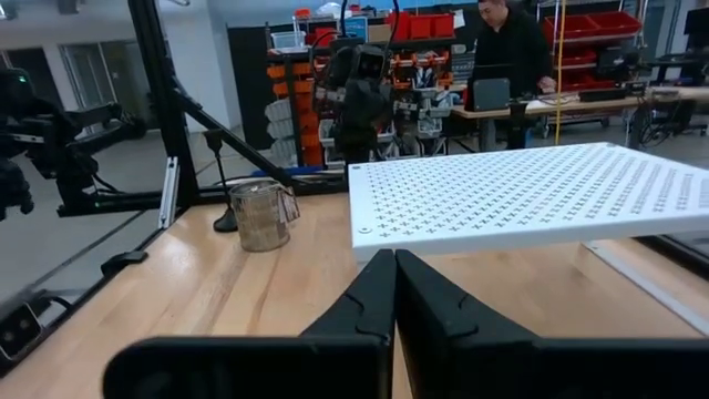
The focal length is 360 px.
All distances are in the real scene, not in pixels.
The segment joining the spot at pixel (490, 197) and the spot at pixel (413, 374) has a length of 0.247 m.
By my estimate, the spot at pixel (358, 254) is 0.241 m from the camera.
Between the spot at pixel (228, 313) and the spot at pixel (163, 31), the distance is 0.562 m.
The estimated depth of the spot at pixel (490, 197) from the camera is 0.303 m.
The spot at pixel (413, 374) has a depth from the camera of 0.081 m.
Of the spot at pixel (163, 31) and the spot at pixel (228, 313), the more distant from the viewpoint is the spot at pixel (163, 31).
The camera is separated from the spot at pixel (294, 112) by 2.834 m.
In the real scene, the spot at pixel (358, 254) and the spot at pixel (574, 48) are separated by 4.744 m, point to point.
